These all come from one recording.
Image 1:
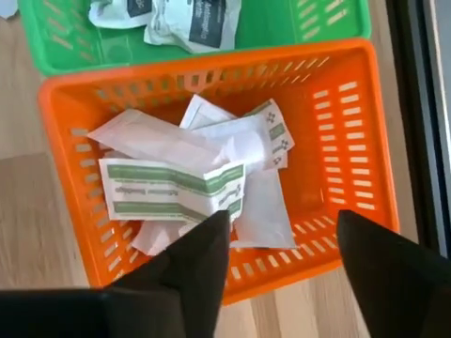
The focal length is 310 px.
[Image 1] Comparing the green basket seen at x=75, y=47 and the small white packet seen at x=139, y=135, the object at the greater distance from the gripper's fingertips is the green basket.
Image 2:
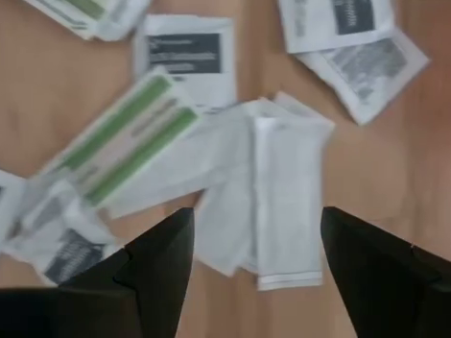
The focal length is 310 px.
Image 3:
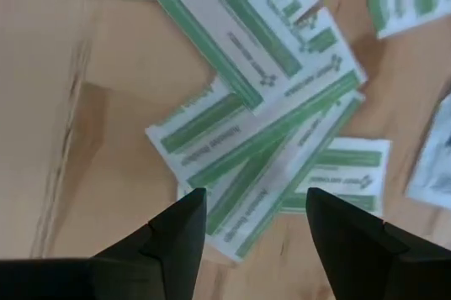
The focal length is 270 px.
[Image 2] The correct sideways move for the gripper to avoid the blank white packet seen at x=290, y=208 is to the left.
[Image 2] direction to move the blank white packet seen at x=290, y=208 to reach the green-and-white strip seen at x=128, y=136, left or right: left
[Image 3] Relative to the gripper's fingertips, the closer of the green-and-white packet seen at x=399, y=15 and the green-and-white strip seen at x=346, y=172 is the green-and-white strip.
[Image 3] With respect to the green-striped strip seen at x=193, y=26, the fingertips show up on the right side of the frame.
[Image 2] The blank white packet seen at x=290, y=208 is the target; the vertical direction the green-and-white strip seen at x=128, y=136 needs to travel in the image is down.
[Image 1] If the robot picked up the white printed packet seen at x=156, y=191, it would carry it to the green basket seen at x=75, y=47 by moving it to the left in the frame.
